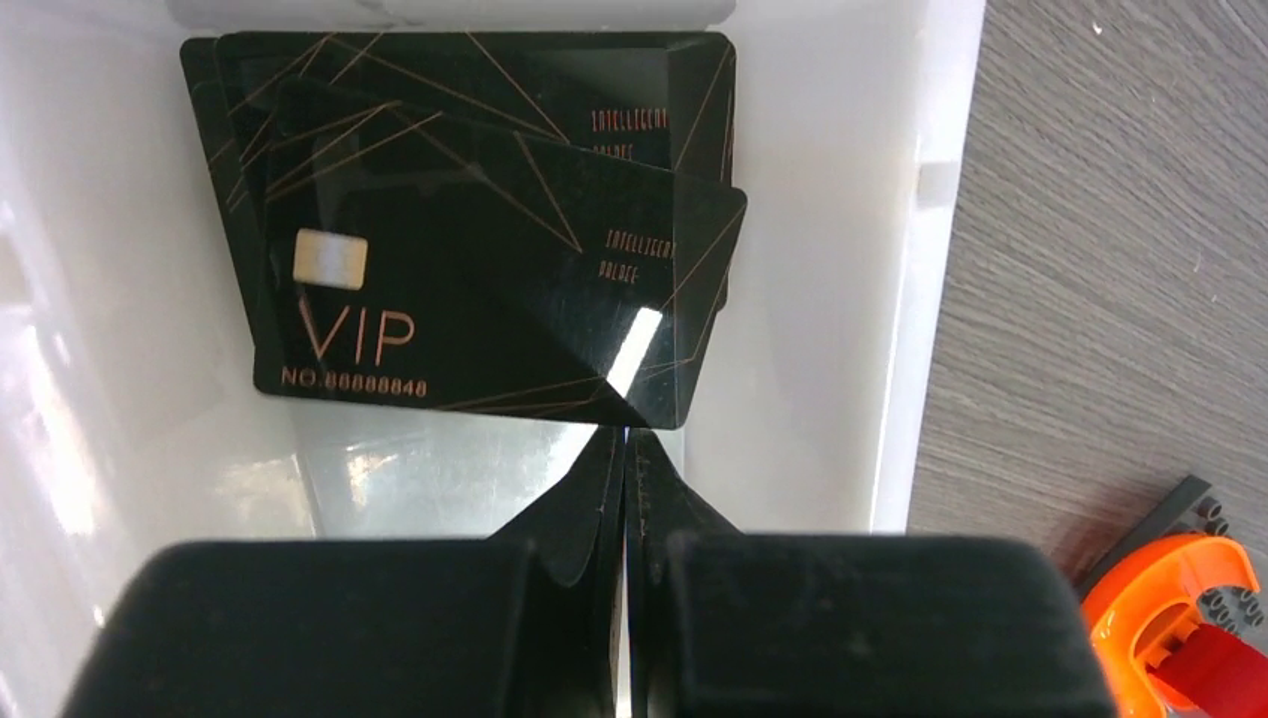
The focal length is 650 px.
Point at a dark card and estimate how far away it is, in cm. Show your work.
Location: (500, 261)
Opposite edges: (266, 232), (709, 330)
Span in pixels = sqrt((709 - 266)^2 + (330 - 232)^2) = 454 px
True span ≈ 8.3 cm
Depth = focal length * true span / span in pixels = 650 * 8.3 / 454 = 11.9 cm
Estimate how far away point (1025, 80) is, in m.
0.18
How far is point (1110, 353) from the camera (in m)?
0.24
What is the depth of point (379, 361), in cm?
11.8
